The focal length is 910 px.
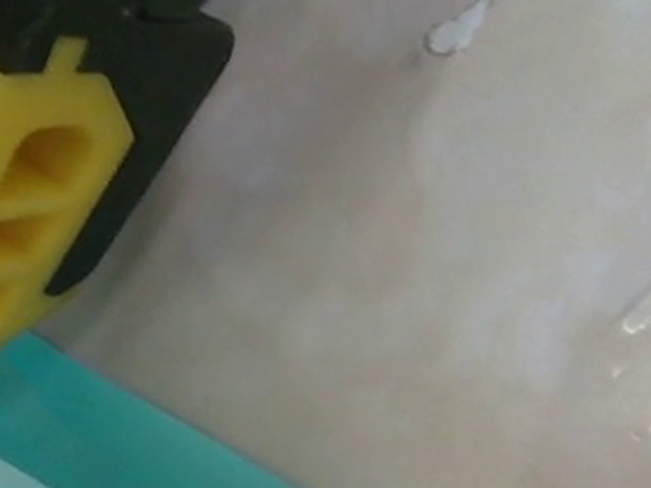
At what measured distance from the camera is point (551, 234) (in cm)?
11.6

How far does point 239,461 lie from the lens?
4.71 inches

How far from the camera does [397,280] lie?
0.121m

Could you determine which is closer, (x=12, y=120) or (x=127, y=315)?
(x=12, y=120)

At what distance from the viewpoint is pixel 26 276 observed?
9.7 centimetres

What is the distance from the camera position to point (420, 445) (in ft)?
0.373

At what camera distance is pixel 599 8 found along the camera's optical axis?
123 millimetres

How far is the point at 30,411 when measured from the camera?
0.434ft

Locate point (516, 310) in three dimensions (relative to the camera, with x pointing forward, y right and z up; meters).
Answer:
(0.115, 0.023, -0.008)

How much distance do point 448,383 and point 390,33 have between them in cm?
4.9

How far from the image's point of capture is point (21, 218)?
9.2 cm

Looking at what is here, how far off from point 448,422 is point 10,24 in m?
0.071

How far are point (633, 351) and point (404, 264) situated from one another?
29 mm

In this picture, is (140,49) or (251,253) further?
(251,253)

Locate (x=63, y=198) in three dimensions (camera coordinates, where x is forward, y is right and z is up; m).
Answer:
(0.089, -0.026, 0.005)

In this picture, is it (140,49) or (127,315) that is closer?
(140,49)

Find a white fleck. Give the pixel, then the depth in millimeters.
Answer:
[466,19], 128 millimeters

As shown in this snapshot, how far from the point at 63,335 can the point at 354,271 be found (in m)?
0.046
